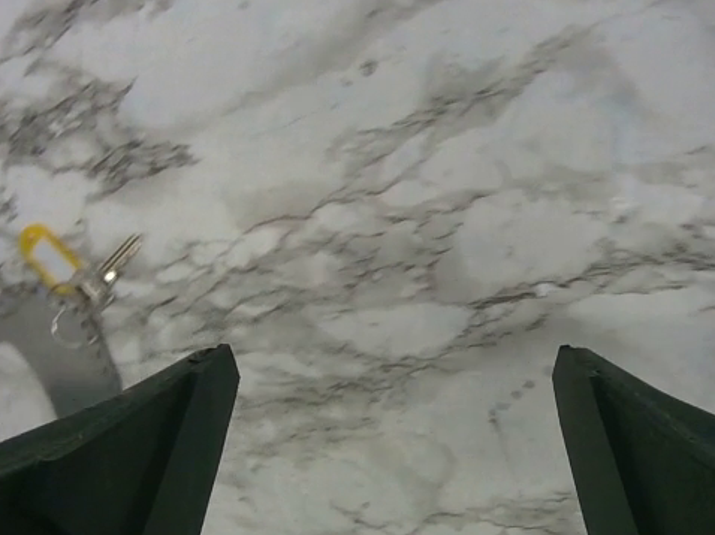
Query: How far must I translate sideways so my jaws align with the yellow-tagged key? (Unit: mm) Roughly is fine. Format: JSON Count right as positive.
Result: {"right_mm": -205}
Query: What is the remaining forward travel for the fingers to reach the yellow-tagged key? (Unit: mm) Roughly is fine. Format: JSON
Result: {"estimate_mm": 149}
